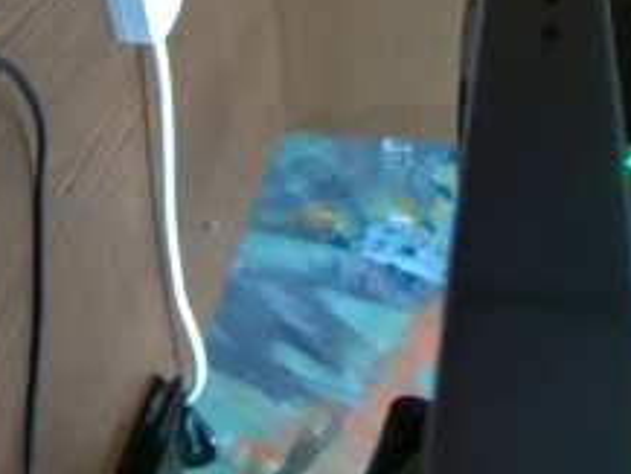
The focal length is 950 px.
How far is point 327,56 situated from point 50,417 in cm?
53.4

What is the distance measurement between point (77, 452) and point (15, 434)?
0.075 meters

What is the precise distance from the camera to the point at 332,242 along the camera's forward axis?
1158 millimetres

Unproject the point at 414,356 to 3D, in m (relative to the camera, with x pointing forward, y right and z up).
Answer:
(1.253, 0.134, -0.155)

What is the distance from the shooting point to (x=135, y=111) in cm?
60.8

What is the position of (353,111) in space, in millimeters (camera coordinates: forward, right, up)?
(1004, 43, 133)

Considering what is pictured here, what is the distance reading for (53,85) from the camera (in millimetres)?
500

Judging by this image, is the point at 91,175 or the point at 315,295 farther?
the point at 315,295

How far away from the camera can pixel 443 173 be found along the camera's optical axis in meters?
1.052

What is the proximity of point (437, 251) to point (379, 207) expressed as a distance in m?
0.091

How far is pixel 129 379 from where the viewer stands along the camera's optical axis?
0.636 meters

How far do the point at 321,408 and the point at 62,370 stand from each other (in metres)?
0.835

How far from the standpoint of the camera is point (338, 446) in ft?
4.538

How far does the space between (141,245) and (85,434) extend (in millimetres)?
124

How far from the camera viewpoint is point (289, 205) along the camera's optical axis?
44.38 inches

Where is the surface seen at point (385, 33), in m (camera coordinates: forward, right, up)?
(0.932, 0.071, 0.203)

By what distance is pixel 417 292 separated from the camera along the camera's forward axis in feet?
3.876

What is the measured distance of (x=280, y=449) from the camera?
1.405 m

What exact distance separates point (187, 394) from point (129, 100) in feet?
0.761
